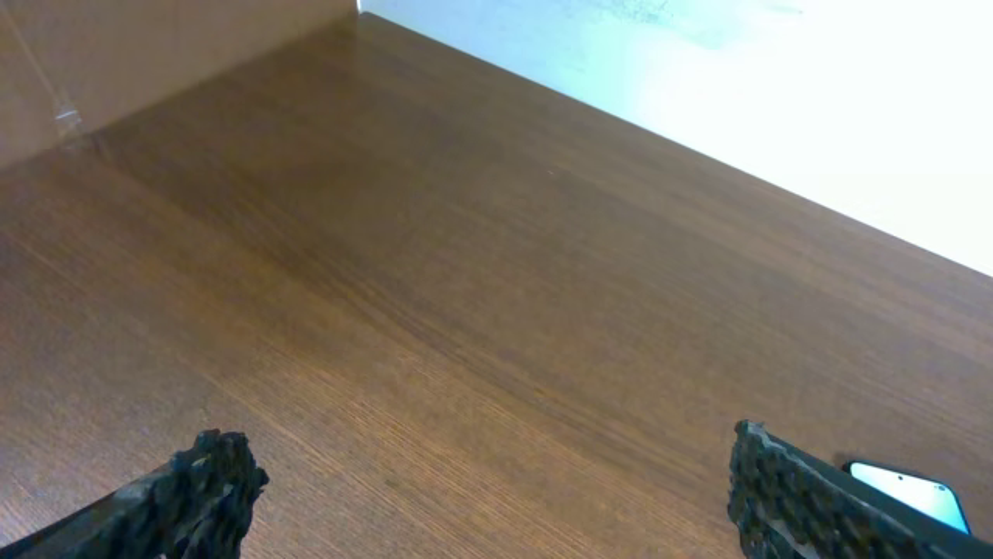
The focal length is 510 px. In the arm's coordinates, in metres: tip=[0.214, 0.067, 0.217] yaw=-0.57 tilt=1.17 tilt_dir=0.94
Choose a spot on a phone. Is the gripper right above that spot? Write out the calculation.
Phone: pixel (919, 491)
Where the gripper would land: below the image
Error right in the image ≈ 0.332 m
Error up in the image ≈ 0.082 m
Image right, in the arm's axes = (cos(yaw), sin(yaw)) = (cos(-0.57), sin(-0.57)) = (0.842, -0.540)
Image up, in the arm's axes = (-sin(yaw), cos(yaw)) = (0.540, 0.842)
Move = error right * image right + error up * image up = 0.332 * (0.842, -0.540) + 0.082 * (0.540, 0.842) = (0.324, -0.110) m
Goal = tip + move = (0.214, 0.067) + (0.324, -0.110) = (0.538, -0.043) m
Length of the move = sqrt(0.324^2 + (-0.110)^2) = 0.342 m
Lined up (within 0.02 m)? 0.342 >= 0.02, so no
